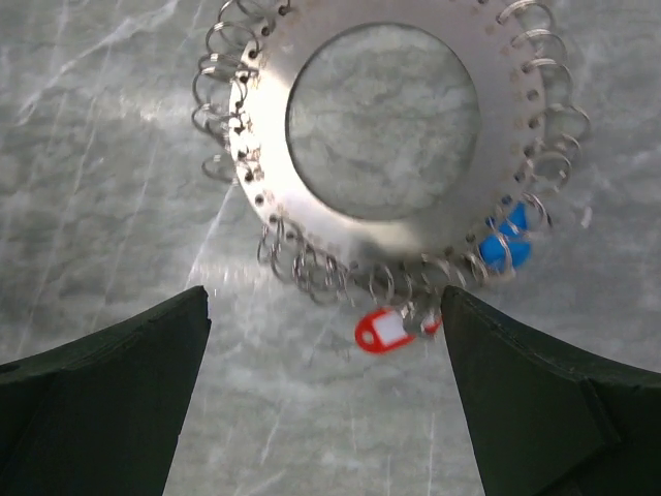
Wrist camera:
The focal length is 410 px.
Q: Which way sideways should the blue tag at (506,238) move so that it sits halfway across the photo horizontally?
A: Left
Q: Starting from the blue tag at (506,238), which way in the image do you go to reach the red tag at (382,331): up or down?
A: Down
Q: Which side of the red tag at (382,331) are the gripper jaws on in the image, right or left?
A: Left
